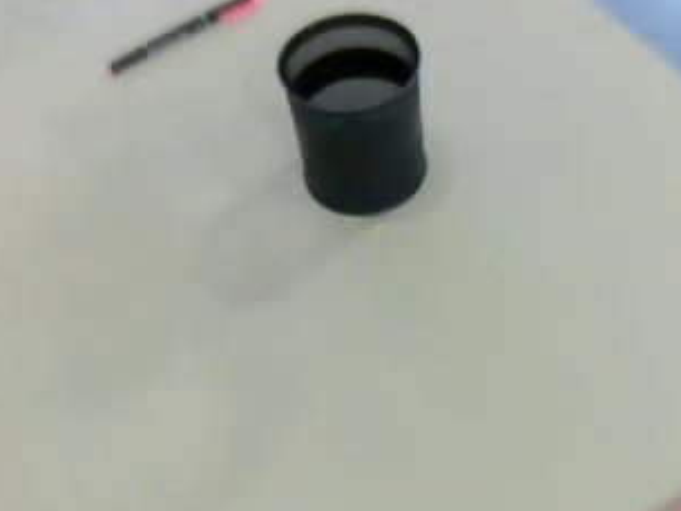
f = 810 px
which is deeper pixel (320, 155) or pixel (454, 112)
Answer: Pixel (454, 112)
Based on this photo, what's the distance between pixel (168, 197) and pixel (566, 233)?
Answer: 10.4 inches
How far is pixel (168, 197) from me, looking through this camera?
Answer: 21.6 inches
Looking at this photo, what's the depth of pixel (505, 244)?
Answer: 19.5 inches
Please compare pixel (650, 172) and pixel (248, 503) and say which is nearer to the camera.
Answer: Pixel (248, 503)
